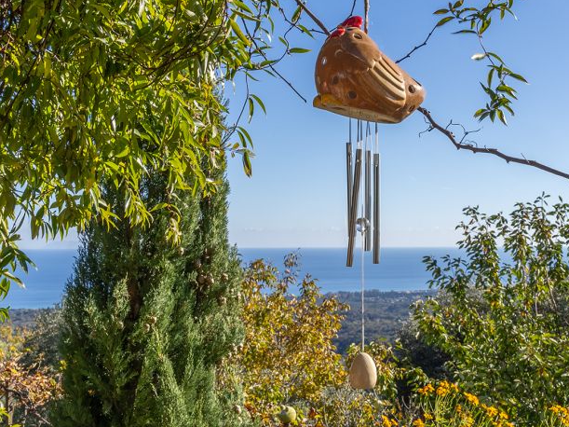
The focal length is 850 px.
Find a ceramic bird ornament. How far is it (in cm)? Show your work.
Pixel: (362, 77)
Opposite edges: (324, 45), (407, 116)
Size in pixels = sqrt((407 - 324)^2 + (116 - 45)^2) = 109 px
Real size ≈ 11.4 cm
Distance = focal length * real size / size in pixels = 850 * 11.4 / 109 = 88.9 cm
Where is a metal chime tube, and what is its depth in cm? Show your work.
Pixel: (354, 205)
Opposite edges: (349, 265), (359, 147)
Size in pixels = sqrt((359 - 349)^2 + (265 - 147)^2) = 118 px
Real size ≈ 14.9 cm
Distance = focal length * real size / size in pixels = 850 * 14.9 / 118 = 107.3 cm
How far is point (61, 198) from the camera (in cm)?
101.0
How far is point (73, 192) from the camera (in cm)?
102.4
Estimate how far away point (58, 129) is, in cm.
94.8
